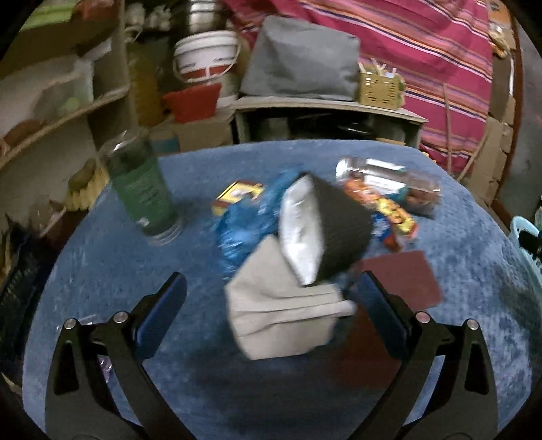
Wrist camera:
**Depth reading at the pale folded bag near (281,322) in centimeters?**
About 12.8 cm.

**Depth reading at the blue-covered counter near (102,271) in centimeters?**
About 18.0 cm.

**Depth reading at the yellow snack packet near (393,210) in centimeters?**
About 19.6 cm.

